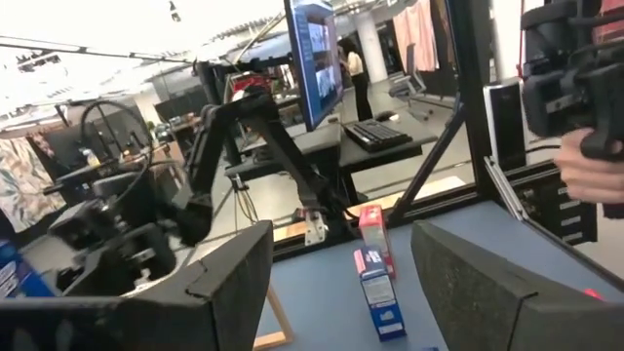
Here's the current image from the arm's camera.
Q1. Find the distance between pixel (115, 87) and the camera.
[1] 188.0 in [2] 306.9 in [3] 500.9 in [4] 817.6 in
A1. 1

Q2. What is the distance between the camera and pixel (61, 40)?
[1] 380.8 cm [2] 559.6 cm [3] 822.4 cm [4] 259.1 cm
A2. 1

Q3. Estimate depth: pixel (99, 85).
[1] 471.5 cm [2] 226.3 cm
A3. 1

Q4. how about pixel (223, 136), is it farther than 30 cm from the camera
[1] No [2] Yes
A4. 2

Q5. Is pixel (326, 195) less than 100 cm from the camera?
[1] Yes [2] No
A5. 1

